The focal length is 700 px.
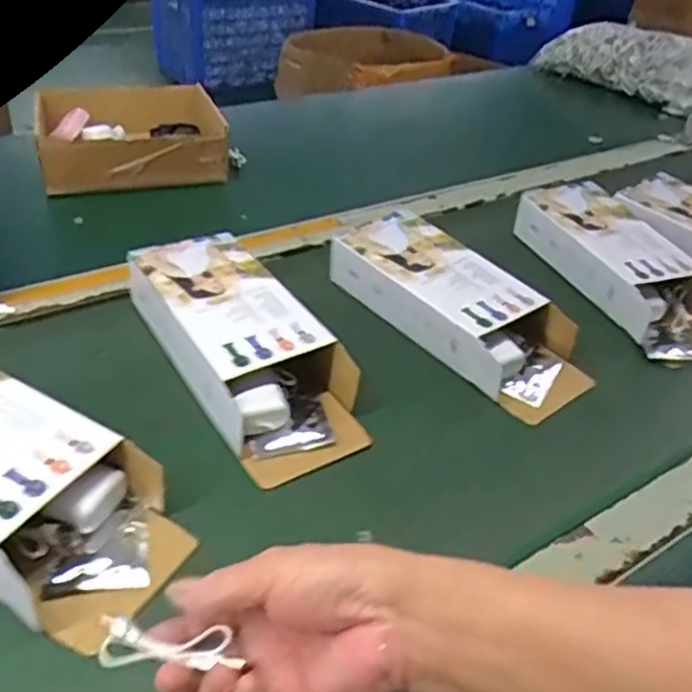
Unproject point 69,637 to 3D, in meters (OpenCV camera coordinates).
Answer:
(-0.155, 0.163, 0.394)

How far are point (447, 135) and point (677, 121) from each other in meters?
0.51

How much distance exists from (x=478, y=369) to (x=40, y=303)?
15.11 inches

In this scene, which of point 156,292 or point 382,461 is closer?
point 156,292

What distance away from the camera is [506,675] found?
0.915 ft

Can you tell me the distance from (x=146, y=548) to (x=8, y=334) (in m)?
0.26

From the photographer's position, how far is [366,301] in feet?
2.21

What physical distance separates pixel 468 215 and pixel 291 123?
756 mm

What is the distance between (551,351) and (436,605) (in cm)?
39.1

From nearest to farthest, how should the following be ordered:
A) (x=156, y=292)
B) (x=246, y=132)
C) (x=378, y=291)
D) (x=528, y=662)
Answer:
1. (x=528, y=662)
2. (x=156, y=292)
3. (x=378, y=291)
4. (x=246, y=132)

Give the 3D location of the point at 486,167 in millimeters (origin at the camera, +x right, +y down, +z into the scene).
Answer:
(304, -384, 1519)

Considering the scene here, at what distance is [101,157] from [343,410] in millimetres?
432

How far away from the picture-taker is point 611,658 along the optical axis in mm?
272

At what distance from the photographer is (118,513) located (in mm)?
461

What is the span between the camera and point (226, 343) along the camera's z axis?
0.53 meters

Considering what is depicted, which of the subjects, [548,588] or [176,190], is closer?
[548,588]

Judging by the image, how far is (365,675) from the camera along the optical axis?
28.9 centimetres

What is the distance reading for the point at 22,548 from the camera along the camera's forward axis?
1.389 feet

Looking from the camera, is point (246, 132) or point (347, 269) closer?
point (347, 269)

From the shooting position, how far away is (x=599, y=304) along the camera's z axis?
697mm

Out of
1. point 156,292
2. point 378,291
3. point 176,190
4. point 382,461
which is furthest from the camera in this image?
point 176,190

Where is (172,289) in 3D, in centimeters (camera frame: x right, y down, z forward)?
(-14.2, -4.7, 57.8)

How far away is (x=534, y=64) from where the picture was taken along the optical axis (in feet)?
4.45
